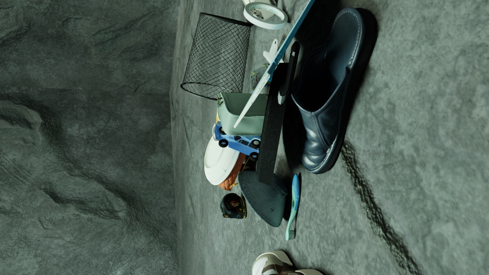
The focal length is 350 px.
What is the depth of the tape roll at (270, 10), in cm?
72.9
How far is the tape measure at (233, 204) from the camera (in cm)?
101.0
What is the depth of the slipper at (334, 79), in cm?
53.5
